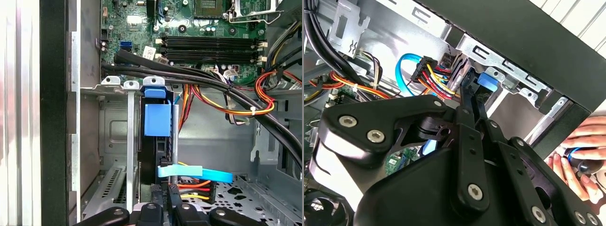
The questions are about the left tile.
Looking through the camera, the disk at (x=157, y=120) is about 16 centimeters away.
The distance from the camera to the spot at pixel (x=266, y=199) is 24 centimeters.
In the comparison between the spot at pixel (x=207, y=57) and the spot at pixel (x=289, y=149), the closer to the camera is the spot at pixel (x=289, y=149).
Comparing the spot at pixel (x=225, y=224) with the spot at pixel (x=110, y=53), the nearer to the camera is the spot at pixel (x=225, y=224).
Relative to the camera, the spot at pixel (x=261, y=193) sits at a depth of 26 centimeters.
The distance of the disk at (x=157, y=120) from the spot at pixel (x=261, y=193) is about 19 centimeters.
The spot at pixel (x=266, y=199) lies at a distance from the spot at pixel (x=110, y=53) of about 28 centimeters.
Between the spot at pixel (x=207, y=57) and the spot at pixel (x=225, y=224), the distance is 24 centimeters.
